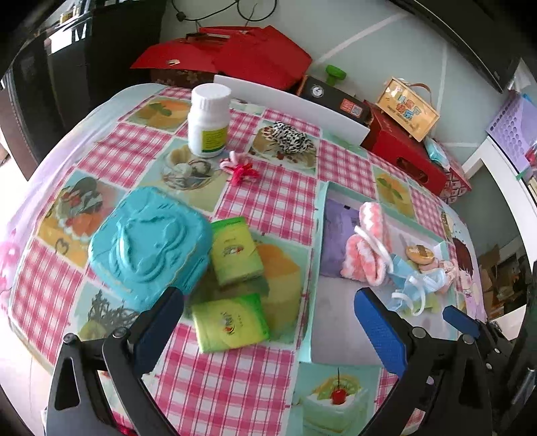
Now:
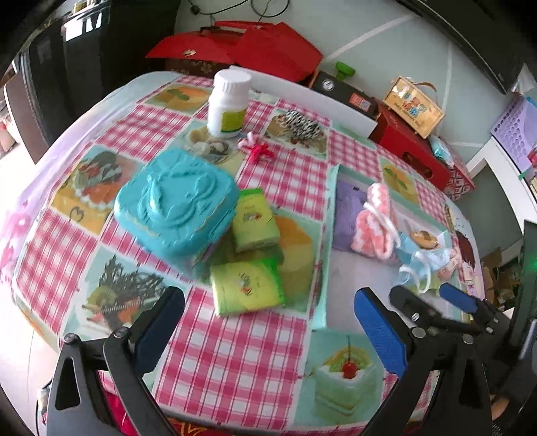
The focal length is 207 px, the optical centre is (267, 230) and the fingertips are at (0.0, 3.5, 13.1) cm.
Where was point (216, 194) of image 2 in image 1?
[186, 241]
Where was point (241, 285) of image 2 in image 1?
[223, 324]
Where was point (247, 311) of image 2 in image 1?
[231, 348]
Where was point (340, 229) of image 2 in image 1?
[329, 254]
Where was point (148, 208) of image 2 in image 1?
[118, 260]
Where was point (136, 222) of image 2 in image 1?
[109, 275]
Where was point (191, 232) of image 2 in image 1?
[162, 288]
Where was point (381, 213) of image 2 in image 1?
[373, 236]
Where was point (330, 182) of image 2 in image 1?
[319, 201]
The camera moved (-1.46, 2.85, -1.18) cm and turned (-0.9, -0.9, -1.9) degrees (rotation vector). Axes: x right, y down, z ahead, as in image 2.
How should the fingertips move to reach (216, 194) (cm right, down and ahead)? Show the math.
In image 1: (186, 241)
Lens distortion: small
With the camera's turn undone = (186, 241) rotated by (0.9, 0.9, 1.9) degrees = (190, 235)
Parallax in y = 235 - 194 = 41 px
Pixels from centre = 235 - 230 = 5 px
Depth = (focal length · move down - pixels from centre · move ahead) / parallax = (207 · 2.85 - 5 · (-1.18)) / 41 = (589.95 - (-5.9)) / 41 = 595.85 / 41 = 14.5 cm
Right of the camera = (x - centre x) · depth / focal length = (216 - 267) · 14.5 / 207 = -3.6 cm
Down from the camera = (y - centre y) · depth / focal length = (194 - 230) · 14.5 / 207 = -2.5 cm
From the fingertips = (right, down, depth) - fingertips = (-3.6, -2.5, 14.5) - (0.0, 3.5, 13.1) = (-3.6, -6.0, 1.4) cm
Between the fingers? no
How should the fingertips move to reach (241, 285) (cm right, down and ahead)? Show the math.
In image 1: (223, 324)
Lens distortion: too large to triangulate
Depth ≈ 17.3 cm
Right of the camera ≈ -2.3 cm
Down from the camera ≈ 4.7 cm
From the fingertips = (right, down, depth) - fingertips = (-2.3, 4.7, 17.3) - (0.0, 3.5, 13.1) = (-2.3, 1.2, 4.2) cm
Between the fingers? no
